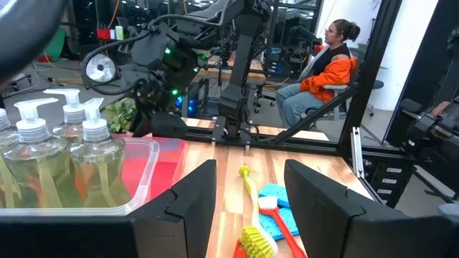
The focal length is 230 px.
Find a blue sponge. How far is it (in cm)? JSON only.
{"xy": [267, 221], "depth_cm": 42.8}
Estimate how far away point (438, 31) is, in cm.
206.4
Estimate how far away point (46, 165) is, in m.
0.252
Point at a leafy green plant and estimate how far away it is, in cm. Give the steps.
Pixel: (122, 110)
Edge pixels: (119, 101), (124, 132)
Apparent size = sqrt((124 - 119)^2 + (132 - 101)^2) = 31 px
Real size: about 8.0 cm
Depth = focal length * real size / apparent size = 230 * 8.0 / 31 = 59.4 cm
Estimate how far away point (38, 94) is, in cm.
306.3
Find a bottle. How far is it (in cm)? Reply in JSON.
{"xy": [97, 153], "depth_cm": 25.7}
